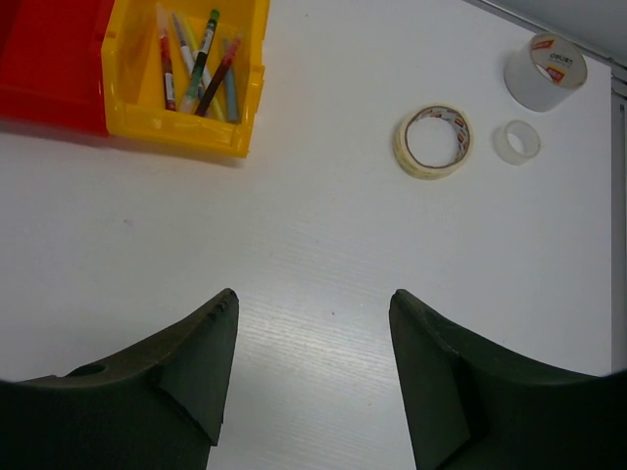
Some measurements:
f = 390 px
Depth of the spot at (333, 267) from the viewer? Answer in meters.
approximately 0.368 m
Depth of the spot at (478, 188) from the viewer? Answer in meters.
approximately 0.435 m
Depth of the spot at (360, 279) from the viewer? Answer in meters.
approximately 0.371 m
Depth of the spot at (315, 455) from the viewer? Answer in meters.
approximately 0.317 m
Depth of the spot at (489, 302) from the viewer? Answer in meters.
approximately 0.396 m
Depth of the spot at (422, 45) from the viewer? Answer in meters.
approximately 0.478 m
